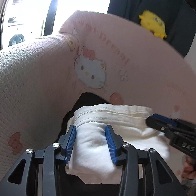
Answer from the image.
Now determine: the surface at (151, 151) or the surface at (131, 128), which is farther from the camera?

surface at (131, 128)

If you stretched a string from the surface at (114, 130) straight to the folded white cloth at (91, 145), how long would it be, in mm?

43

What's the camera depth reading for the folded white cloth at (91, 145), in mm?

98

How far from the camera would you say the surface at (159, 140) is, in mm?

123

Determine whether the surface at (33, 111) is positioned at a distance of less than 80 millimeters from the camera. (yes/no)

no

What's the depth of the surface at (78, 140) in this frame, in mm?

105

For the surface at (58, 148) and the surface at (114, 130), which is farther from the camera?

surface at (114, 130)

